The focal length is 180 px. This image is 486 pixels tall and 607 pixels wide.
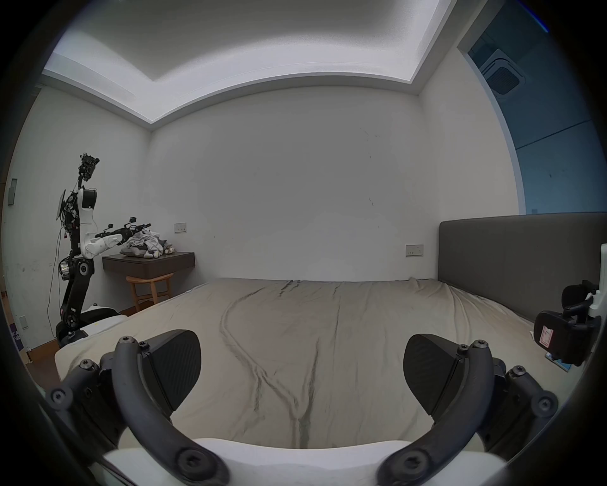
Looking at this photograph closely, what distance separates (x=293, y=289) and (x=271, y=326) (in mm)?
509

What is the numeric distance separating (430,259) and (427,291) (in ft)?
1.44

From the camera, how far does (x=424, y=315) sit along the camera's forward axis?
70.8cm

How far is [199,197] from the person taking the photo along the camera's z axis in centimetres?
149.2

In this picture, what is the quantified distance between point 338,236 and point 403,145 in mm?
1014

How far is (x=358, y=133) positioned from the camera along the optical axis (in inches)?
51.68

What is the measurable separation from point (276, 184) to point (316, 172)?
0.34 m

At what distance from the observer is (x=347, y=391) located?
35.3 centimetres

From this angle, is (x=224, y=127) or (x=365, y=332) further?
(x=224, y=127)

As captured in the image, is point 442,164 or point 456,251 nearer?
point 456,251

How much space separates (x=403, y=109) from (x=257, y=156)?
57.66 inches

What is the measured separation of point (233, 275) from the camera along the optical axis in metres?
1.50

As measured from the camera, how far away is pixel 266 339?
24.26 inches

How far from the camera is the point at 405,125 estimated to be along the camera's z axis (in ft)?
4.11

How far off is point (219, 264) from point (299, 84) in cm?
187.1

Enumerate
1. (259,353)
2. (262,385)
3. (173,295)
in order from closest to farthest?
(262,385)
(259,353)
(173,295)

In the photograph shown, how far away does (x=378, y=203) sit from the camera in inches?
52.75

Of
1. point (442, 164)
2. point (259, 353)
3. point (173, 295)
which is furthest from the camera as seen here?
point (173, 295)

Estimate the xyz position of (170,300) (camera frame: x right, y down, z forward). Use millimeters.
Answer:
(-839, 358, 896)

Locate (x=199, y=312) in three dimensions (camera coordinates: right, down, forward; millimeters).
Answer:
(-542, 356, 797)

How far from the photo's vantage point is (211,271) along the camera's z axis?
60.02 inches

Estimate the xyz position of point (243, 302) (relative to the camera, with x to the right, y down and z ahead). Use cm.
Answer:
(-35.1, 34.1, 98.4)

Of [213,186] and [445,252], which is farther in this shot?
[213,186]
